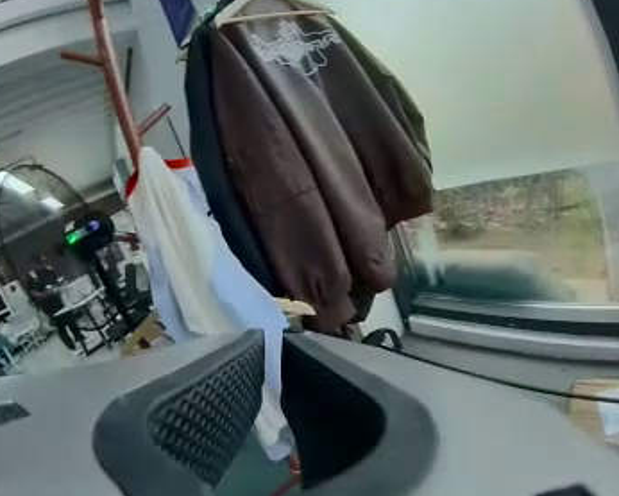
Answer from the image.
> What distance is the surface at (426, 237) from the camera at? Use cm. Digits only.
120.0
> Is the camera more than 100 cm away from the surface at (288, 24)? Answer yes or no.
no
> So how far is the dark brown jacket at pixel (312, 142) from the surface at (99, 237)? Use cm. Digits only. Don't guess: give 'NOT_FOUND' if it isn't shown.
98.0
